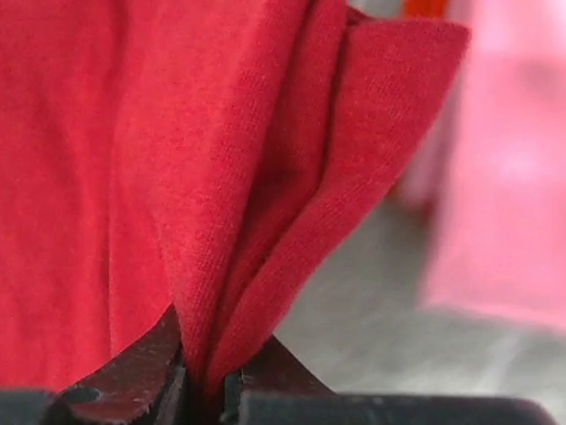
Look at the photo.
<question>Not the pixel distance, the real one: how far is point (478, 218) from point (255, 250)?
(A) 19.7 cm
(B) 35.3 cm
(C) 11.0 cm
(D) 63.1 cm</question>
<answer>C</answer>
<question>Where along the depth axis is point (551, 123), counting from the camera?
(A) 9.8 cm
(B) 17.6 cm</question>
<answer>B</answer>
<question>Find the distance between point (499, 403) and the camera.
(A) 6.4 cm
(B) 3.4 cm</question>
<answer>B</answer>
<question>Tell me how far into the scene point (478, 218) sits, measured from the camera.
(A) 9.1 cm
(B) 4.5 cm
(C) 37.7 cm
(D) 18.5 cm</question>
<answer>D</answer>
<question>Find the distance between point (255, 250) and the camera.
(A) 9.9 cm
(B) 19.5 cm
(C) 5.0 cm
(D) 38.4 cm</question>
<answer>A</answer>
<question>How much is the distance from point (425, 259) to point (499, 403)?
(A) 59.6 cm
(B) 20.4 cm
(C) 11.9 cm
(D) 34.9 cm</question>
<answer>B</answer>
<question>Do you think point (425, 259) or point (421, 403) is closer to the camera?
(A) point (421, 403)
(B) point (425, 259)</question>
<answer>A</answer>
